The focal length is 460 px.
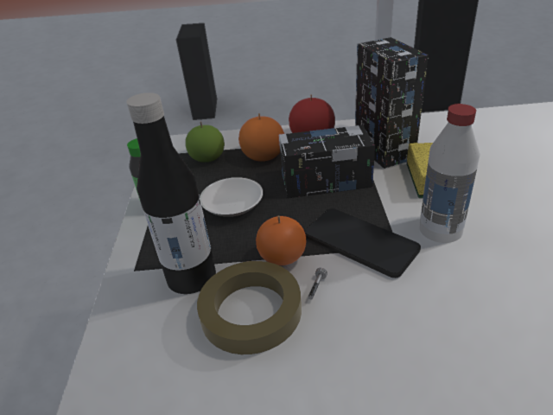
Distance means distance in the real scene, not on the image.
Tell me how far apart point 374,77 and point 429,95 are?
1.890 meters

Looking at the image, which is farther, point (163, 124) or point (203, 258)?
point (203, 258)

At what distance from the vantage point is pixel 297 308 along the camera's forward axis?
1.582 feet

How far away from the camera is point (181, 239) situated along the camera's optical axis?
495mm

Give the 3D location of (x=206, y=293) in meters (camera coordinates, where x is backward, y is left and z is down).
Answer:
(-0.511, 0.077, 0.095)

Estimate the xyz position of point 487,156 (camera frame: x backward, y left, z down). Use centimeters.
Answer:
(-73.2, -34.9, -8.4)

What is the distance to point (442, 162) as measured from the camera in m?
0.513

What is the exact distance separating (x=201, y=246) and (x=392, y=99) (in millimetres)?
352

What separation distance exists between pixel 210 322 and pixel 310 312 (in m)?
0.110

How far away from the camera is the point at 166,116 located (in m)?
2.640

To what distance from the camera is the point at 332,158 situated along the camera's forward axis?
64.8cm

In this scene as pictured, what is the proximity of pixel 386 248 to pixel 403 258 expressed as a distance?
27 millimetres

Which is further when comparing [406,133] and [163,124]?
[406,133]

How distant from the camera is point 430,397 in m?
0.414

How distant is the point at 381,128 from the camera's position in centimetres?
69.6

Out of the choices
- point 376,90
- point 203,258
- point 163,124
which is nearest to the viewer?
point 163,124

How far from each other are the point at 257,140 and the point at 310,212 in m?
0.156

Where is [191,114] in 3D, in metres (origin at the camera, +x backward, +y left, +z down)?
(-2.636, 0.484, -0.530)

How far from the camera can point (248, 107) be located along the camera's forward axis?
2657 millimetres

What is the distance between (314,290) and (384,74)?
1.089ft

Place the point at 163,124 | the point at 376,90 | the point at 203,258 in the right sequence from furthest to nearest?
the point at 376,90, the point at 203,258, the point at 163,124

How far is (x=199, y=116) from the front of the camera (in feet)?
8.390
